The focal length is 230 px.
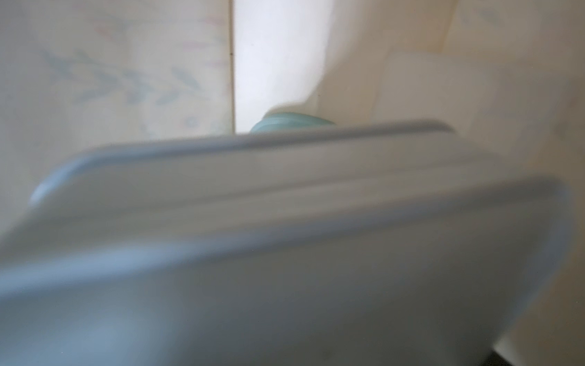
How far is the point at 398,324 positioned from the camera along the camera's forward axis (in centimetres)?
4.8

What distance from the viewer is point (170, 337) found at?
0.04 m

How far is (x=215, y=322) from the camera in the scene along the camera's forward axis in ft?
0.14

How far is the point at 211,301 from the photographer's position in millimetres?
41

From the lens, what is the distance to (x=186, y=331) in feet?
0.13
